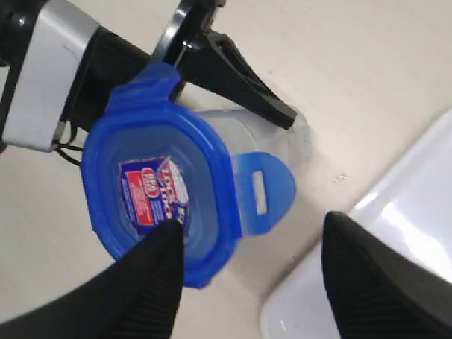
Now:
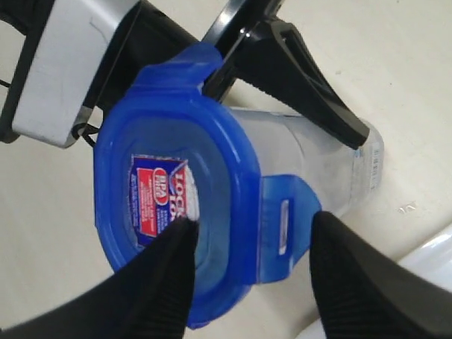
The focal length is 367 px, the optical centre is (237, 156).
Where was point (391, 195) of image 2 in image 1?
[326, 170]
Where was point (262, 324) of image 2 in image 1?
[234, 299]
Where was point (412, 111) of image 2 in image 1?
[332, 100]
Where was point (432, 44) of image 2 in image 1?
[341, 44]
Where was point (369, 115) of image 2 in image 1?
[300, 107]
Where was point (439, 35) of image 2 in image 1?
[345, 36]
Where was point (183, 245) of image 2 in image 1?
on the gripper
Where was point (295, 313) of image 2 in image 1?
[261, 284]
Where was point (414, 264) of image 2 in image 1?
hidden
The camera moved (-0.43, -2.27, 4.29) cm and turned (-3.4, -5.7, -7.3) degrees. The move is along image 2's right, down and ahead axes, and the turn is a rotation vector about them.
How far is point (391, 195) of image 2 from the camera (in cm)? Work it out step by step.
Same point in image 1: (326, 170)
Lens distortion: small
Corrected for the turn = (326, 170) rotated by (3.4, 5.7, 7.3) degrees = (364, 162)
Parallax in y = 162 - 195 = -33 px
Pixels from centre = 162 - 156 = 6 px
Depth = (focal length * move down - pixels from centre * move ahead) / parallax = (367 * (-2.27) - 6 * 4.29) / (-33) = (-833.09 - 25.74) / (-33) = -858.83 / (-33) = 26.0 cm
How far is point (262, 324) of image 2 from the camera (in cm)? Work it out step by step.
Same point in image 1: (234, 299)
Lens distortion: small
Corrected for the turn = (234, 299) rotated by (3.4, 5.7, 7.3) degrees = (254, 276)
Parallax in y = 276 - 324 = -48 px
Pixels from centre = 276 - 156 = 120 px
Depth = (focal length * move down - pixels from centre * move ahead) / parallax = (367 * (-2.27) - 120 * 4.29) / (-48) = (-833.09 - 514.8) / (-48) = -1347.89 / (-48) = 28.1 cm
